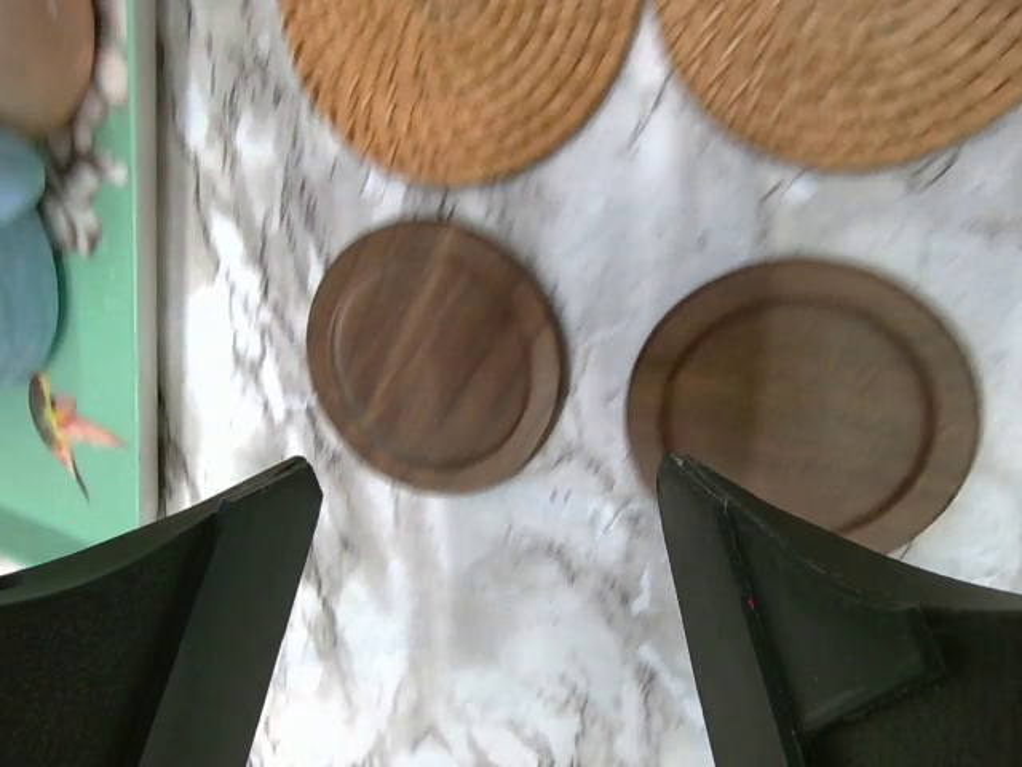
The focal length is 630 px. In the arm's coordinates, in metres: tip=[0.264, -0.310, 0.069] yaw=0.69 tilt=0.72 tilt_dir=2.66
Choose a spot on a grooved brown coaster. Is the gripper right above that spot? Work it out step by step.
Grooved brown coaster: at (804, 376)
Where the gripper would land: (541, 421)
Gap right in the image ≈ 0.073 m
Gap up in the image ≈ 0.019 m
Image right, in the arm's axes = (cos(yaw), sin(yaw)) = (cos(0.69), sin(0.69)) = (0.771, 0.637)
Image up, in the arm's axes = (-sin(yaw), cos(yaw)) = (-0.637, 0.771)
Move = gap right · image right + gap up · image up = 0.073 · (0.771, 0.637) + 0.019 · (-0.637, 0.771) = (0.044, 0.061) m
Goal = tip + move = (0.264, -0.310) + (0.044, 0.061) = (0.308, -0.249) m
Length of the move = √(0.044² + 0.061²) = 0.075 m
Lined up (within 0.02 m)? 0.075 ≥ 0.02, so no
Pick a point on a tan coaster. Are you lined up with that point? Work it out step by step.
Tan coaster: at (452, 91)
Where the gripper would land: (541, 421)
Gap right in the image ≈ -0.026 m
Gap up in the image ≈ 0.096 m
Image right, in the arm's axes = (cos(yaw), sin(yaw)) = (cos(0.69), sin(0.69)) = (0.771, 0.637)
Image up, in the arm's axes = (-sin(yaw), cos(yaw)) = (-0.637, 0.771)
Move = gap right · image right + gap up · image up = -0.026 · (0.771, 0.637) + 0.096 · (-0.637, 0.771) = (-0.081, 0.057) m
Goal = tip + move = (0.264, -0.310) + (-0.081, 0.057) = (0.183, -0.253) m
Length of the move = √((-0.081)² + 0.057²) = 0.099 m
Lined up (within 0.02 m)? 0.099 ≥ 0.02, so no
